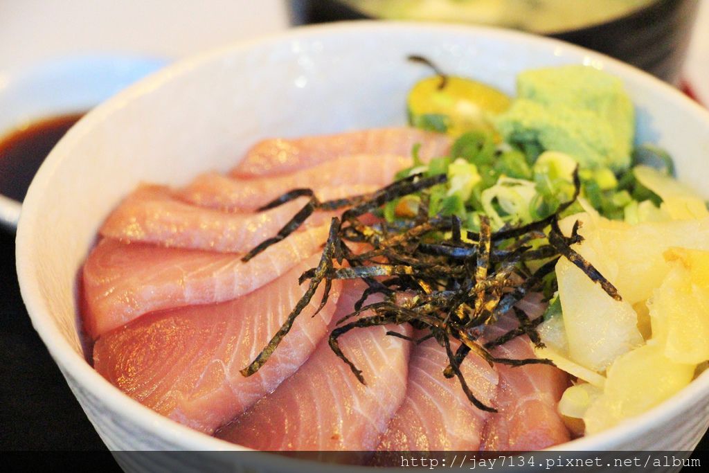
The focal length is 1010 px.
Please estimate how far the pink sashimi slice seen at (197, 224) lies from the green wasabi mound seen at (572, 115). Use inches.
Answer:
3.7 inches
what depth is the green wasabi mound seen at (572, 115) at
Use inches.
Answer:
9.6 inches
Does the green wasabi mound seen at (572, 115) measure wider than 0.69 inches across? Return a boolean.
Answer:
true
